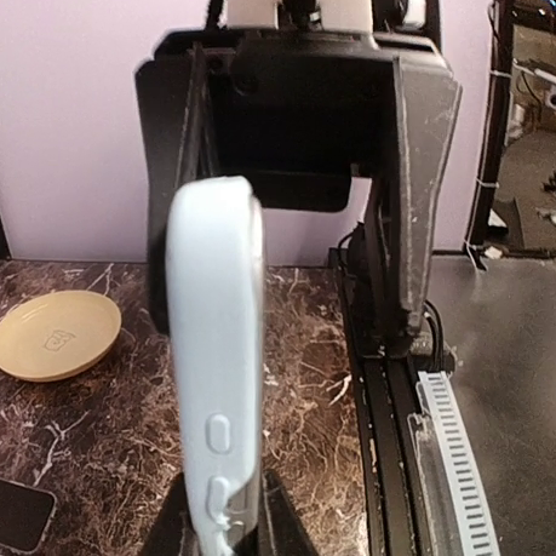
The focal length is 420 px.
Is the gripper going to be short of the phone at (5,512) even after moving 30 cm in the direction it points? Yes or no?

no

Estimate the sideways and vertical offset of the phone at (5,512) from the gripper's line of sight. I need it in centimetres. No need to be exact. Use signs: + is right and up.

-21, -27

